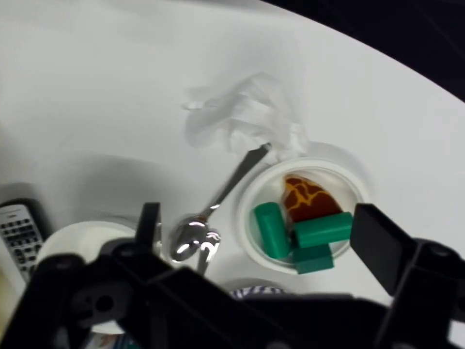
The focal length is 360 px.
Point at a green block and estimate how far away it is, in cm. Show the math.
Location: (312, 258)
Edges: (293, 262), (331, 255)
Apparent span = √((331 - 293)² + (262 - 255)²) = 39 px
Physical span ≈ 4.0 cm
Distance from the camera = focal length · physical span / apparent span = 360 · 4.0 / 39 = 36.9 cm
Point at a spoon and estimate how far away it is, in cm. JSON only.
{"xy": [192, 229], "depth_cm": 42.6}
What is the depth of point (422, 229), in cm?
41.8
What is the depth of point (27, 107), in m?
0.389
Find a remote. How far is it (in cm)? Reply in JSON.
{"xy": [17, 216], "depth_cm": 41.7}
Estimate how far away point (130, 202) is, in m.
0.425
